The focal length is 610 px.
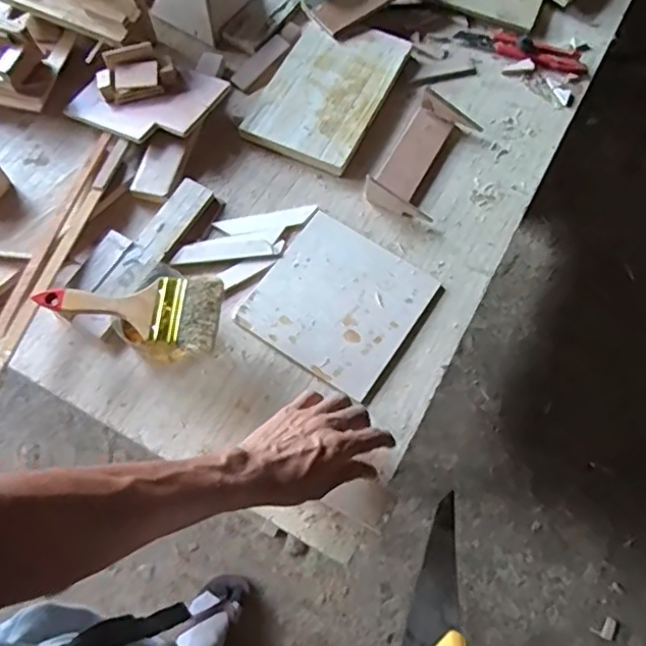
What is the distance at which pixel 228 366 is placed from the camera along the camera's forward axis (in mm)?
667

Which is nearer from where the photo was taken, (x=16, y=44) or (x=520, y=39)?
(x=16, y=44)

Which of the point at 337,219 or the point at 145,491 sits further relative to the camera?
the point at 337,219

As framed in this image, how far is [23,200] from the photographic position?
769 millimetres

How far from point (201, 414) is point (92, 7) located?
21.73 inches

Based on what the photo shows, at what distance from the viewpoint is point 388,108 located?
2.648ft

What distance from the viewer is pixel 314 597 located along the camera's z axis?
4.336 feet

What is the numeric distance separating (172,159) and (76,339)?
0.840ft

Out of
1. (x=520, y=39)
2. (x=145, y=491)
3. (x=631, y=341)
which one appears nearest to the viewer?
(x=145, y=491)

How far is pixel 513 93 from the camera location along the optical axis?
83.5cm

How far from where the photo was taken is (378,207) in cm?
75.4

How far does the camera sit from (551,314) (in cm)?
160.9

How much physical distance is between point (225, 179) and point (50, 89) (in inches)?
10.51

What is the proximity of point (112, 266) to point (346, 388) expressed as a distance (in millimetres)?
303

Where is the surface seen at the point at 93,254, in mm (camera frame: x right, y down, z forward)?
(-266, -80, 706)

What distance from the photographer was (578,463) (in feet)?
4.758

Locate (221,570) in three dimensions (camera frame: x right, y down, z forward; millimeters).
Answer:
(-223, 543, 1338)

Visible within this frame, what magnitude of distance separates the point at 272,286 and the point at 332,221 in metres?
0.114

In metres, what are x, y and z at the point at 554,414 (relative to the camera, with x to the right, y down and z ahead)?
(0.569, 0.224, 1.494)

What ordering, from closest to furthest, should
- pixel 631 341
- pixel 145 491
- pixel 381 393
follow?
pixel 145 491 → pixel 381 393 → pixel 631 341

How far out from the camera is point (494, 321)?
160.9cm

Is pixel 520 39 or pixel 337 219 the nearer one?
pixel 337 219

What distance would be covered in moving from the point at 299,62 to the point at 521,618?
3.946ft
